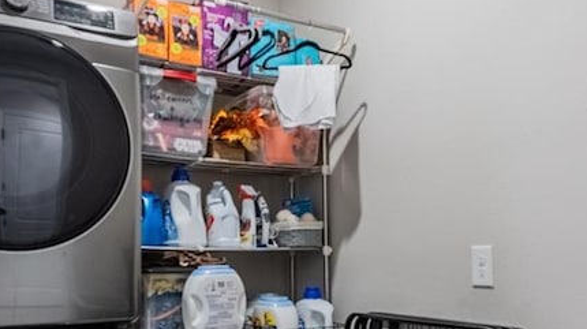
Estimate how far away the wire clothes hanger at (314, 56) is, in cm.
220.9
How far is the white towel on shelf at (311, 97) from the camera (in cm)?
200.2
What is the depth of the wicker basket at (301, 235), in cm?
233.0
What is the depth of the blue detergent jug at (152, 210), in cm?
202.7
